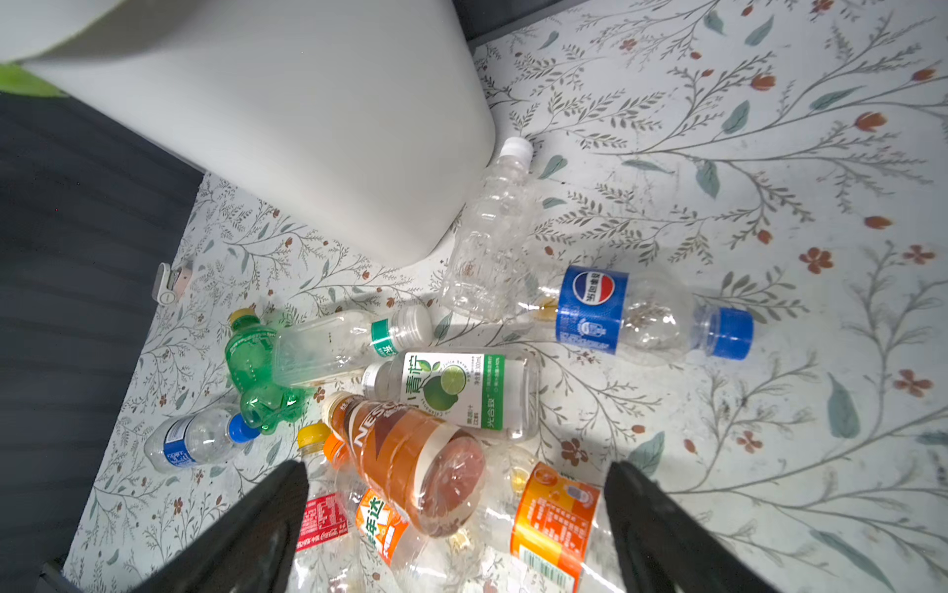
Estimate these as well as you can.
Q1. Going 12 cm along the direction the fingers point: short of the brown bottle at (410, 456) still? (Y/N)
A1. N

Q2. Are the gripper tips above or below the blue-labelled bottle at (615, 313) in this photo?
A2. below

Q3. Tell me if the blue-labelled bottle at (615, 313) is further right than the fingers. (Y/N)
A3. Y

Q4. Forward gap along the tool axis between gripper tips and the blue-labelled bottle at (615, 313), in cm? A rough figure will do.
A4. 13 cm

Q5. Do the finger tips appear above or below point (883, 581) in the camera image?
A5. above

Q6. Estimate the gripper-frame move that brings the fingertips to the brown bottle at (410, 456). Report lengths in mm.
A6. left by 25 mm, down by 79 mm, forward by 69 mm

